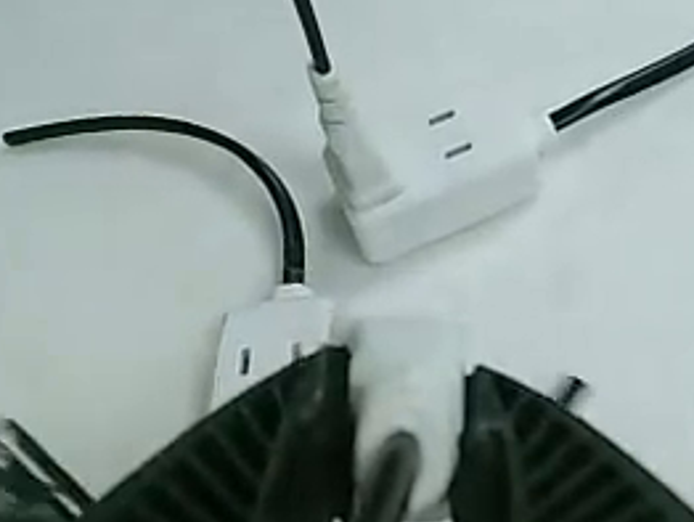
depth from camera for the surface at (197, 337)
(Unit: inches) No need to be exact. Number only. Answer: 12
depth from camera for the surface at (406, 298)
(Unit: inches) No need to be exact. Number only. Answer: 12
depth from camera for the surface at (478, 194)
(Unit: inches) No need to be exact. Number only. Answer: 12
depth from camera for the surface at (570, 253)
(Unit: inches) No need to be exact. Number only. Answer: 11
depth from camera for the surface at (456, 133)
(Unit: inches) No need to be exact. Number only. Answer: 12
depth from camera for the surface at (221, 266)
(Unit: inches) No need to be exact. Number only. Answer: 12
